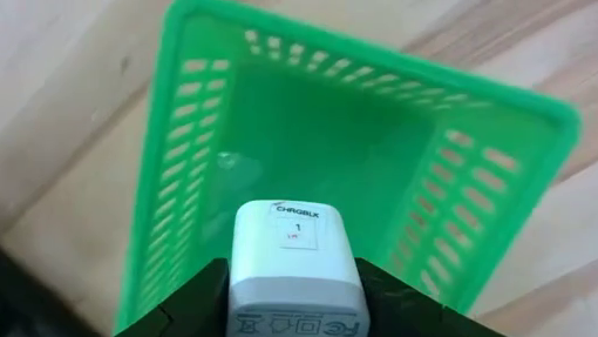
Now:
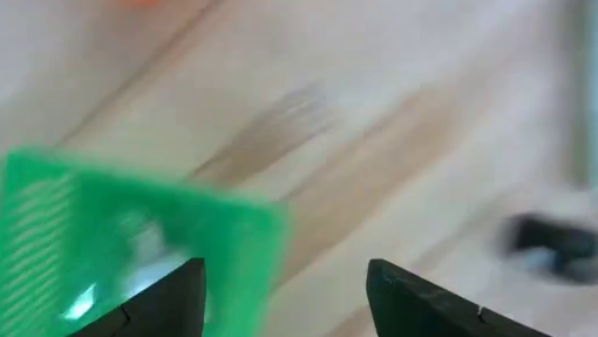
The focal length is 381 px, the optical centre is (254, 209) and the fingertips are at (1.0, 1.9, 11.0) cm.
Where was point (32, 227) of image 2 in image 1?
[190, 121]
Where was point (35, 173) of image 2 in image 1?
[201, 39]
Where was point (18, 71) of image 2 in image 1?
out of view
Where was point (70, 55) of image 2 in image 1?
out of view
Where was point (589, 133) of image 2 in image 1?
out of view
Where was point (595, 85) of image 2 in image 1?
out of view
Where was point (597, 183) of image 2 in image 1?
out of view
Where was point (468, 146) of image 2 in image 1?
out of view
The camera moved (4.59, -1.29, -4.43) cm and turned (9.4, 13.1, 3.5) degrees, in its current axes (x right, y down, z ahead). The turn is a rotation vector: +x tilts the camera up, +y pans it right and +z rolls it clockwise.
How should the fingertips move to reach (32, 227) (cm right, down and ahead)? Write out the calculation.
Match in image 1: (190, 121)
Lens distortion: small
Without the rotation = (190, 121) rotated by (-9.4, -13.1, -3.5) degrees = (94, 188)
Disparity in x = 94 − 32 = 62 px
Pixels from centre = 94 − 254 = -160 px
Depth = (focal length × move right − pixels from centre × move ahead) ÷ disparity = (381 × 4.59 − (-160) × (-4.43)) ÷ 62 = (1748.79 − 708.8) ÷ 62 = 1039.99 ÷ 62 = 16.8 cm
Right of the camera = (x − centre x) × depth ÷ focal length = (32 − 254) × 16.8 ÷ 381 = -9.8 cm
Down from the camera = (y − centre y) × depth ÷ focal length = (227 − 209) × 16.8 ÷ 381 = 0.8 cm
Offset = (right, down, depth) − fingertips = (-9.8, 0.8, 16.8) − (1.0, 1.9, 11.0) = (-10.8, -1.1, 5.8) cm
Between the fingers? no
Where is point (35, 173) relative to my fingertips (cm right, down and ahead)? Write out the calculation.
Match in image 1: (201, 39)
Lens distortion: small
Without the rotation = (201, 39) rotated by (-9.4, -13.1, -3.5) degrees = (105, 108)
Disparity in x = 105 − 35 = 70 px
Pixels from centre = 105 − 254 = -149 px
Depth = (focal length × move right − pixels from centre × move ahead) ÷ disparity = (381 × 4.59 − (-149) × (-4.43)) ÷ 70 = (1748.79 − 660.07) ÷ 70 = 1088.72 ÷ 70 = 15.6 cm
Right of the camera = (x − centre x) × depth ÷ focal length = (35 − 254) × 15.6 ÷ 381 = -9.0 cm
Down from the camera = (y − centre y) × depth ÷ focal length = (173 − 209) × 15.6 ÷ 381 = -1.5 cm
Offset = (right, down, depth) − fingertips = (-9.0, -1.5, 15.6) − (1.0, 1.9, 11.0) = (-10.0, -3.4, 4.6) cm
Between the fingers? no
